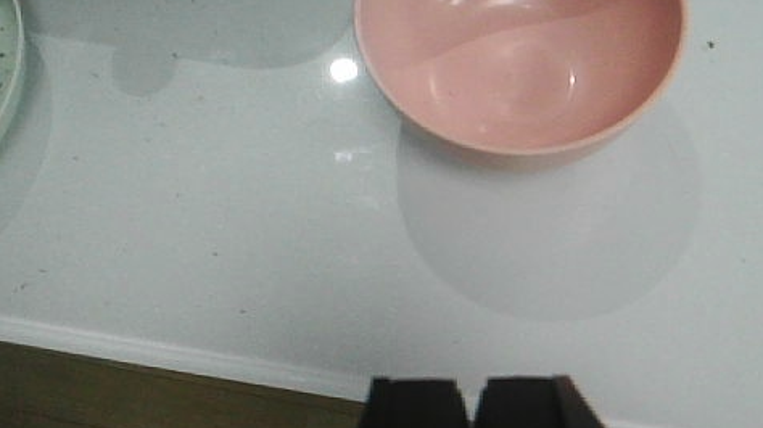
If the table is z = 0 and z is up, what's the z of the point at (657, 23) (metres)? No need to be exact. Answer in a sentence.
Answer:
Relative to the table, the height of the point at (657, 23) is 0.03 m.
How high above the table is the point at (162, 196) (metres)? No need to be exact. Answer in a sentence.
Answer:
The point at (162, 196) is 0.00 m above the table.
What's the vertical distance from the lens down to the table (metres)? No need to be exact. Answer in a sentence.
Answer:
The lens's height over the table is 0.32 m.
